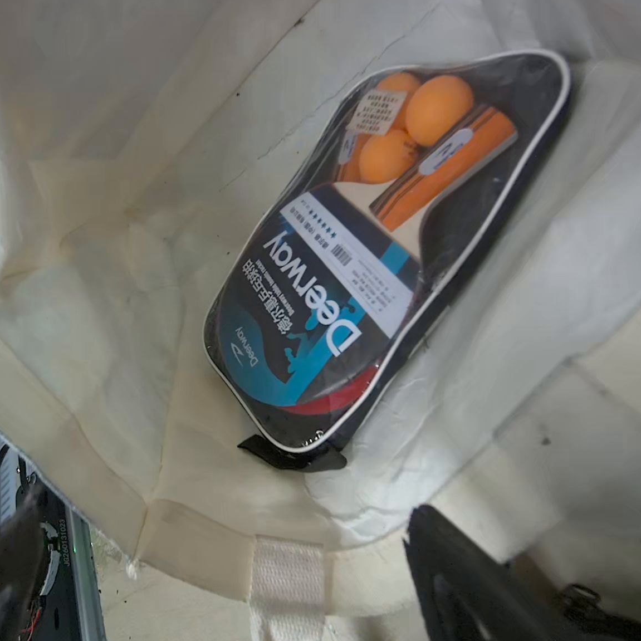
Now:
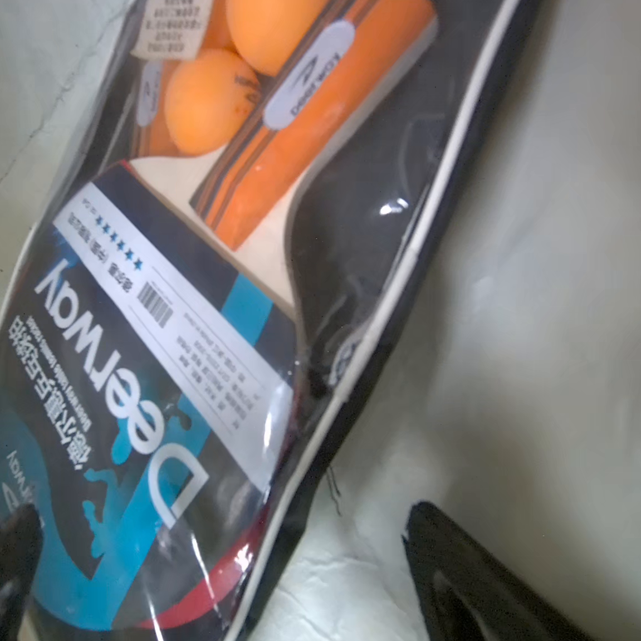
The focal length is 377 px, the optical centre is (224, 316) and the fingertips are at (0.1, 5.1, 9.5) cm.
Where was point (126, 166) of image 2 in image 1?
[331, 185]
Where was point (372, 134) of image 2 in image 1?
[472, 183]
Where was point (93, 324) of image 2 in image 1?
[300, 264]
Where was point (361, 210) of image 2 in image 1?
[459, 217]
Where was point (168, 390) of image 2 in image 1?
[343, 295]
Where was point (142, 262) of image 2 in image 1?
[336, 234]
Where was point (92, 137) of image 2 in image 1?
[310, 166]
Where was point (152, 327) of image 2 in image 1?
[338, 265]
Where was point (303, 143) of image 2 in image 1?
[437, 183]
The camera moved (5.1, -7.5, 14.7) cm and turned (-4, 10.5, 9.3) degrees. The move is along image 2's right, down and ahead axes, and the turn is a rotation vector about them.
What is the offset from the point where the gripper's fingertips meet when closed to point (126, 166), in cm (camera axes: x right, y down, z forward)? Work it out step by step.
Same point in image 1: (331, 185)
Lens distortion: small
Corrected for the turn = (331, 185) rotated by (4, -10.5, -9.3) degrees = (237, 149)
Parallax in x = 237 - 126 = 111 px
Pixels from centre = 237 - 224 = 13 px
Depth = (focal length * move right - pixels from centre * move ahead) / parallax = (377 * 5.1 - 13 * 14.7) / 111 = (1922.7 - 191.1) / 111 = 1731.6 / 111 = 15.6 cm
Right of the camera ≈ -4.1 cm
Down from the camera ≈ -5.8 cm
From the fingertips = (right, down, depth) - fingertips = (-4.1, -5.8, 15.6) - (0.1, 5.1, 9.5) = (-4.2, -10.9, 6.1) cm
Between the fingers? no
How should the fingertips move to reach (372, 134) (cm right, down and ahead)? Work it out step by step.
Same point in image 1: (472, 183)
Lens distortion: small, but non-square pixels can throw off triangulation
Estimated depth ≈ 9.9 cm
Right of the camera ≈ 3.9 cm
Down from the camera ≈ -4.5 cm
From the fingertips = (right, down, depth) - fingertips = (3.9, -4.5, 9.9) - (0.1, 5.1, 9.5) = (3.8, -9.6, 0.4) cm
Between the fingers? no
